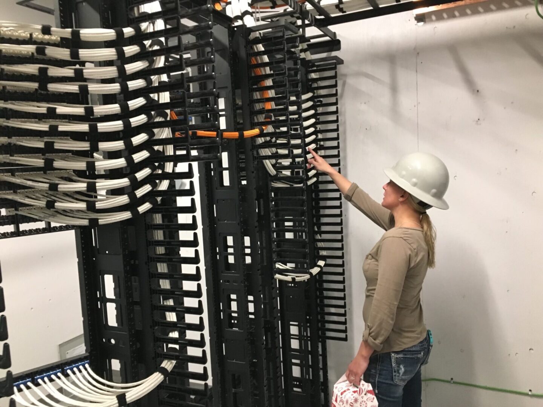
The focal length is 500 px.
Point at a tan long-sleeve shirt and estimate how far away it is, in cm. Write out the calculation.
Pixel: (392, 280)
Edge pixels: (356, 184), (400, 349)
Apparent span = sqrt((400 - 356)^2 + (349 - 184)^2) = 171 px
Actual span ≈ 66.9 cm
Distance from the camera = focal length * actual span / apparent span = 500 * 66.9 / 171 = 195.6 cm
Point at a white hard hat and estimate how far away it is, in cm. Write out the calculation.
Pixel: (422, 178)
Edge pixels: (397, 161), (448, 203)
Apparent span = sqrt((448 - 397)^2 + (203 - 161)^2) = 66 px
Actual span ≈ 27.1 cm
Distance from the camera = focal length * actual span / apparent span = 500 * 27.1 / 66 = 205.3 cm
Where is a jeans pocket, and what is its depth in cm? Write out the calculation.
Pixel: (405, 366)
Edge pixels: (394, 382), (421, 351)
Apparent span = sqrt((421 - 394)^2 + (382 - 351)^2) = 41 px
Actual span ≈ 16.4 cm
Distance from the camera = focal length * actual span / apparent span = 500 * 16.4 / 41 = 200.0 cm
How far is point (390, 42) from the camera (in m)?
2.825
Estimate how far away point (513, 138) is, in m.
2.599
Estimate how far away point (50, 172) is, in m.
1.505
